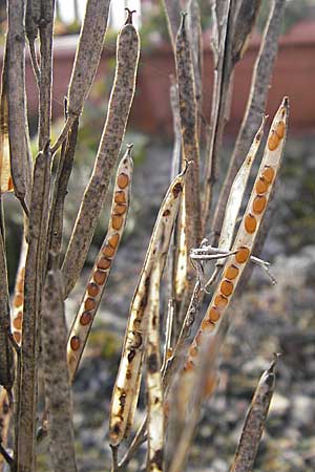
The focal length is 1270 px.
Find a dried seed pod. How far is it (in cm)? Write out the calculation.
Location: (32, 308)
Opposite edges: (25, 469), (47, 145)
Span in the image = sqrt((47 - 25)**2 + (469 - 145)**2) = 325 px
True span ~ 6.2 cm
Depth = focal length * true span / span in the image = 1270 * 6.2 / 325 = 24.2 cm
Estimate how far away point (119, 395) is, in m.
0.248
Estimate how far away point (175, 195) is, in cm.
23.6
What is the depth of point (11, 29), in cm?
24.7
